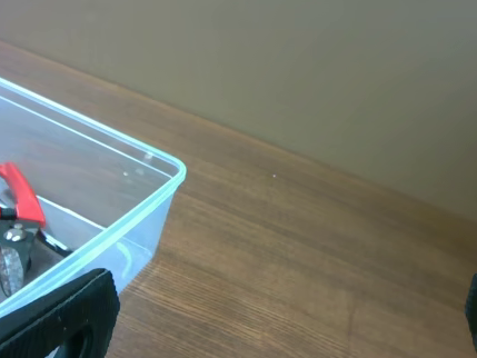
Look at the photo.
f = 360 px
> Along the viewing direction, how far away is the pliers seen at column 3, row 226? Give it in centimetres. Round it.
27 cm.
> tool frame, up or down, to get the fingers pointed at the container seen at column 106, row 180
Down.
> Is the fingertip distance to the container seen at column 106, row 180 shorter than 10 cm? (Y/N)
N.
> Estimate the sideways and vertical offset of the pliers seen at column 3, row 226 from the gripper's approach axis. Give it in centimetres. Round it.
Left: 22 cm, down: 9 cm.
